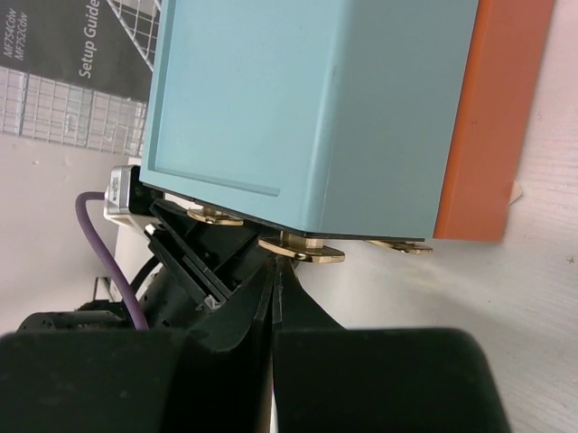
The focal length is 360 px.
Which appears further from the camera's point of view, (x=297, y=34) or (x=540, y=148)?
(x=540, y=148)

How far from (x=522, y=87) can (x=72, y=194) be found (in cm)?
93.0

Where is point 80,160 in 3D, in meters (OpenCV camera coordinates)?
(-0.500, -0.141, 0.843)

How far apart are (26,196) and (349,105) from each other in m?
0.922

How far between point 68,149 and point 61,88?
0.535 meters

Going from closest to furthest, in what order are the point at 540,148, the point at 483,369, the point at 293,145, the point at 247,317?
the point at 483,369 < the point at 247,317 < the point at 293,145 < the point at 540,148

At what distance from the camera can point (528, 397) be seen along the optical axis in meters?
0.181

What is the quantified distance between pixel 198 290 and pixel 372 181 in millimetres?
166

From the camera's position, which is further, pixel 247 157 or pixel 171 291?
pixel 171 291

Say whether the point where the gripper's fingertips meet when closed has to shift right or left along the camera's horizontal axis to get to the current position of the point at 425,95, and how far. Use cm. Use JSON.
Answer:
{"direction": "right", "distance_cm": 5.3}

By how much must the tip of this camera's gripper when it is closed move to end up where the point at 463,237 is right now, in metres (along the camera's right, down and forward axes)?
(0.083, -0.011, 0.011)

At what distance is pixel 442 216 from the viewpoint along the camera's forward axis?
0.146m

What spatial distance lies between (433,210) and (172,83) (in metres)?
0.154

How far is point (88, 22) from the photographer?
32.7 cm

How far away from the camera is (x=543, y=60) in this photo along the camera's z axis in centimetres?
18.6

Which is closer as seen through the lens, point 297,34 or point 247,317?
point 247,317

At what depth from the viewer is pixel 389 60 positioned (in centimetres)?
11.0

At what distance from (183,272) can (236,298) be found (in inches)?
6.39

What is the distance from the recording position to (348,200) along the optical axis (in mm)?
109

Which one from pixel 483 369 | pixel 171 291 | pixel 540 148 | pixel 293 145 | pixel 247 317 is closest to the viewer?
pixel 483 369

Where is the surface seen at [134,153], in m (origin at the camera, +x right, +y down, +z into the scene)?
(-0.190, -0.079, 0.431)

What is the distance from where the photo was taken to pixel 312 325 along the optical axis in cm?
7.9

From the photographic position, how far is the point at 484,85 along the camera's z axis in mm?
147

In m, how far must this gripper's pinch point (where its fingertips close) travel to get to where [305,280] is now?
0.172

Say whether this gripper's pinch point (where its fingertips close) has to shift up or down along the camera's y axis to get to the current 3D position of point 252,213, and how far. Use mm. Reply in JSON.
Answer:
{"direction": "up", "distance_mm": 21}

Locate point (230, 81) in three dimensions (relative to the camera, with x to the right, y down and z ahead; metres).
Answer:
(-0.024, -0.055, 0.143)

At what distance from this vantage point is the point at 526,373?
182mm
